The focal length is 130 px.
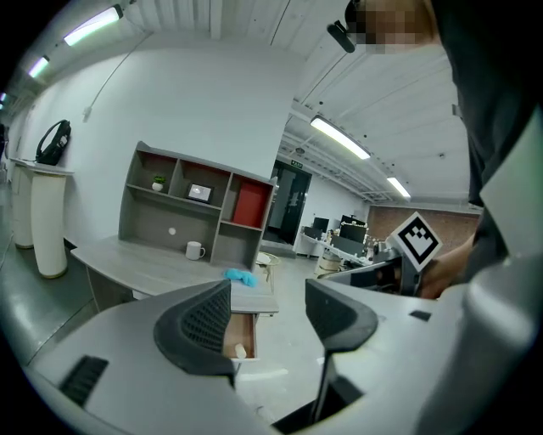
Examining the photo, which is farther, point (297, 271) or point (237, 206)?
point (297, 271)

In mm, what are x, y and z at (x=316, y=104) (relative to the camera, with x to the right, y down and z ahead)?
(704, -1754, 1559)

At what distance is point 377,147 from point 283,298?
10.528 feet

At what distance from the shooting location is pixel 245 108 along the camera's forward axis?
777 mm

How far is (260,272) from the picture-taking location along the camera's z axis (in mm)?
791

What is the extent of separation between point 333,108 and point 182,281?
2.612 metres

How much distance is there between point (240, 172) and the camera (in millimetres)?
691

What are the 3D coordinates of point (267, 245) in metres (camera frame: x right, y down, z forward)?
(-0.118, 0.830, 3.621)

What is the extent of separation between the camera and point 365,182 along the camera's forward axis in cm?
319.5

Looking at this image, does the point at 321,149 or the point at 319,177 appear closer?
the point at 321,149

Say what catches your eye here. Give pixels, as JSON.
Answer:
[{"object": "drawer", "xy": [237, 335]}]

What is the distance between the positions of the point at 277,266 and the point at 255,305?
2.419 metres

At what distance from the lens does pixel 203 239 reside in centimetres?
78.1

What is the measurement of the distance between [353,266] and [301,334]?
212.6cm

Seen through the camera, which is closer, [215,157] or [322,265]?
[215,157]

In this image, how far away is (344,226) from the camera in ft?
8.076

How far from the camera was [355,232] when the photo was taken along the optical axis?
2129 millimetres

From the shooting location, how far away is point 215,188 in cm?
77.0
